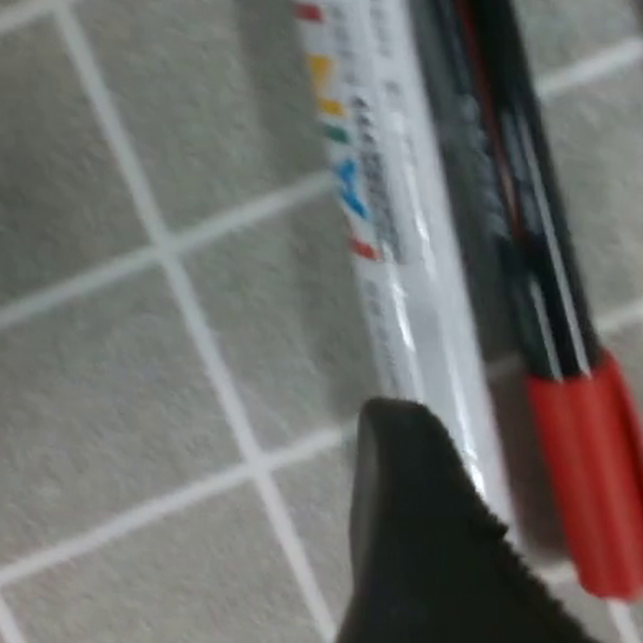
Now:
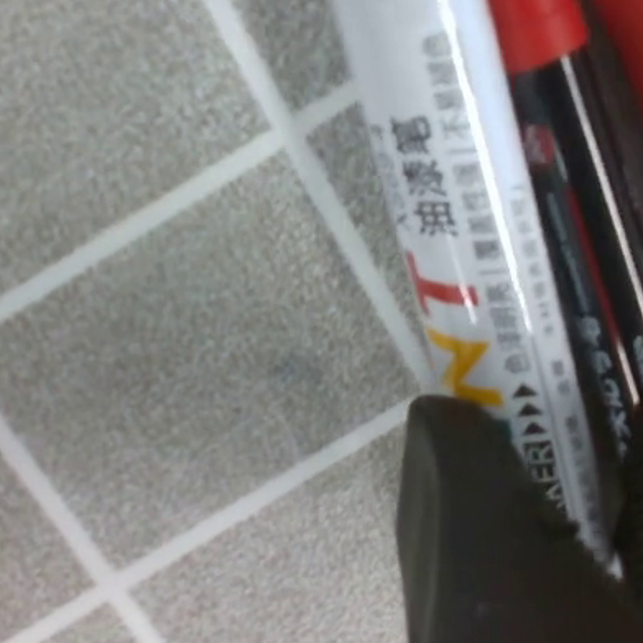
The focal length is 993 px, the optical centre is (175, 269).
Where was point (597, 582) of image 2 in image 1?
on the gripper
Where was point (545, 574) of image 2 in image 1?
on the gripper
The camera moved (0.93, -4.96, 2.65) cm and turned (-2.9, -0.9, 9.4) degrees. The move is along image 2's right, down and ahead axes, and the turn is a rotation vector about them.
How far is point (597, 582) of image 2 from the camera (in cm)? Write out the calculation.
Same point in image 1: it moves with the camera, so can't triangulate
Depth ~ 7.4 cm
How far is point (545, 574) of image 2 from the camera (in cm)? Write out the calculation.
Same point in image 1: it moves with the camera, so can't triangulate
Depth ~ 7.5 cm
